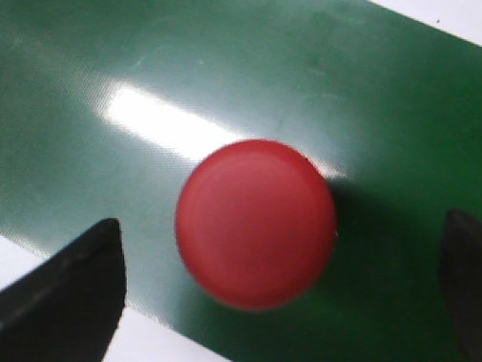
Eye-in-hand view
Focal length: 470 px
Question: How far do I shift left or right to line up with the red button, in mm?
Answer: left by 8 millimetres

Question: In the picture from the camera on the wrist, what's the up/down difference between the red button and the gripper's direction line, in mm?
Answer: up by 13 millimetres

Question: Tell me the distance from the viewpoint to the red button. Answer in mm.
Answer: 106 millimetres

